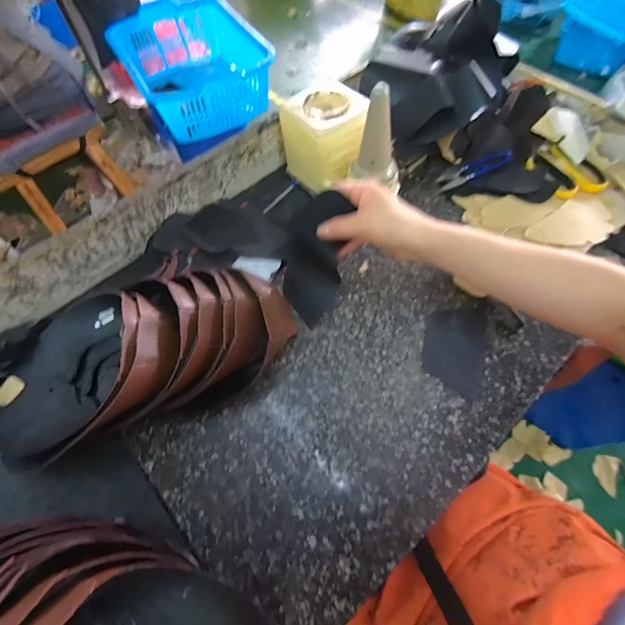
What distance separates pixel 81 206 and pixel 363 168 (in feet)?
5.436

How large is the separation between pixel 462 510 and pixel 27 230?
1.988m

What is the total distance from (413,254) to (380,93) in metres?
0.203

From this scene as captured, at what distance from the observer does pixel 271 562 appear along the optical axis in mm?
356

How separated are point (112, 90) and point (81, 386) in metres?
1.596

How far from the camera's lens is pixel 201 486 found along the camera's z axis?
39.1cm

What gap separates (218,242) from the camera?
1.696 ft

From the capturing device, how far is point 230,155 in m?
0.557

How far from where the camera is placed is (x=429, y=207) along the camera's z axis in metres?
0.564

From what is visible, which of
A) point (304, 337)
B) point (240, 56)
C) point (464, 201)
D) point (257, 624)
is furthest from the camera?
point (240, 56)

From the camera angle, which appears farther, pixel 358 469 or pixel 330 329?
pixel 330 329

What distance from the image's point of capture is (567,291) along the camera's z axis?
34.5 centimetres

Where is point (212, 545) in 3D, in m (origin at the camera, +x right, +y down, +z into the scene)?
(-0.101, 0.235, 0.365)

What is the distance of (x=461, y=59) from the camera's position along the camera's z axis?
1.983ft

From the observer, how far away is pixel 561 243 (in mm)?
492

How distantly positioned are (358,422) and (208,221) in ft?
1.174

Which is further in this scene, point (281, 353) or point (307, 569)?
point (281, 353)

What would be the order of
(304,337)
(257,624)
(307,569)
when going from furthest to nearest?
(304,337) > (307,569) > (257,624)

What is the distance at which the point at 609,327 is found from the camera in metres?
0.340

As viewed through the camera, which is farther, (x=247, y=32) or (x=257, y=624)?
(x=247, y=32)

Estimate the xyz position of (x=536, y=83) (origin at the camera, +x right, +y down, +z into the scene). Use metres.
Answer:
(0.368, -0.376, 0.592)

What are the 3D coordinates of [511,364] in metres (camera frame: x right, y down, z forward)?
(0.245, 0.064, 0.444)

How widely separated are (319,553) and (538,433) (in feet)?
3.464
